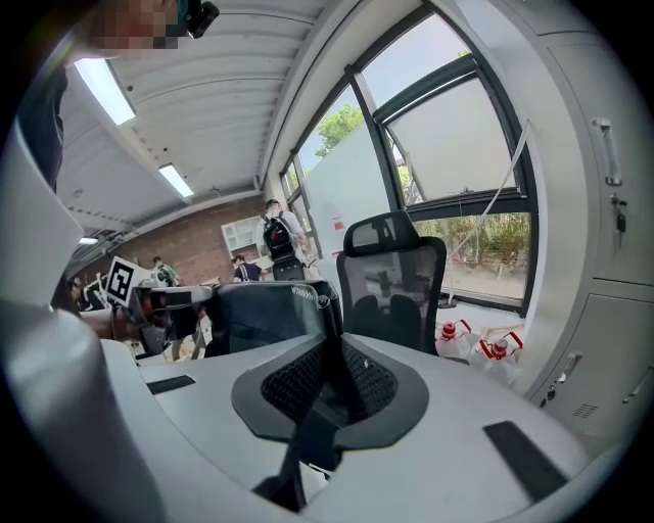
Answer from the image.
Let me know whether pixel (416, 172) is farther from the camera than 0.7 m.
Yep
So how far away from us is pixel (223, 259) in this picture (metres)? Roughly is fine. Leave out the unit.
3.46
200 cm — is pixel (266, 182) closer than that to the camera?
Nope
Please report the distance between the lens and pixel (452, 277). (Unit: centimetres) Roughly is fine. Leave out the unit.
106
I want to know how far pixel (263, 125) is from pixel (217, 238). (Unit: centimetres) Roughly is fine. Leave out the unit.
288
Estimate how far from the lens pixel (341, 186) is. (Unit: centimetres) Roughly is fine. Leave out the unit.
166
